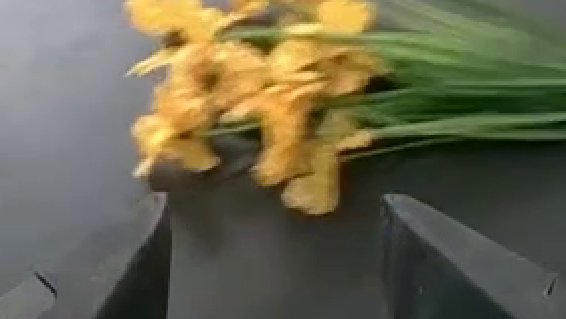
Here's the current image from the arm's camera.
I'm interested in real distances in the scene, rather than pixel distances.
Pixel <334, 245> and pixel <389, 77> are 2.4 in apart.
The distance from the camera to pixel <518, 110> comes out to 9.0 in.
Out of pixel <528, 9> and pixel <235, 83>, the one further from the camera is pixel <528, 9>.
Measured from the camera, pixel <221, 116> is 9.0 in away.
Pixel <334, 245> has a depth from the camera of 8.3 in.
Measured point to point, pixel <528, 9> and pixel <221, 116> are 5.6 in apart.
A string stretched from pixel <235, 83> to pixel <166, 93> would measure 0.9 in.
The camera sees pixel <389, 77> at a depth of 8.9 in.
